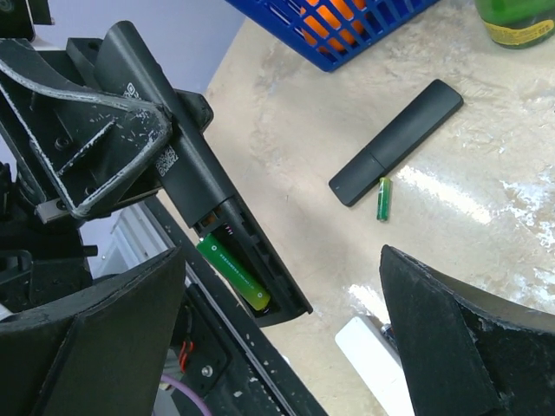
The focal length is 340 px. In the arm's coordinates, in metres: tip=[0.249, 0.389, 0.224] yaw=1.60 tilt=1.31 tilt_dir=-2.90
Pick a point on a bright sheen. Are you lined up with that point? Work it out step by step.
Bright sheen: pixel (438, 192)
Spot straight below the gripper: (281, 254)
Gap right in the image ~ 0.027 m
Gap up in the image ~ 0.092 m
Image right, in the arm's axes = (cos(yaw), sin(yaw)) = (cos(1.60), sin(1.60)) = (-0.029, 1.000)
Image up, in the arm's axes = (-sin(yaw), cos(yaw)) = (-1.000, -0.029)
Move = gap right * image right + gap up * image up = 0.027 * (-0.029, 1.000) + 0.092 * (-1.000, -0.029) = (-0.093, 0.024) m
Target = tip + move = (0.249, 0.389) + (-0.093, 0.024) = (0.156, 0.413) m
Distance to move = sqrt((-0.093)**2 + 0.024**2) = 0.096 m
Lined up (within 0.02 m)? 0.096 >= 0.02, so no
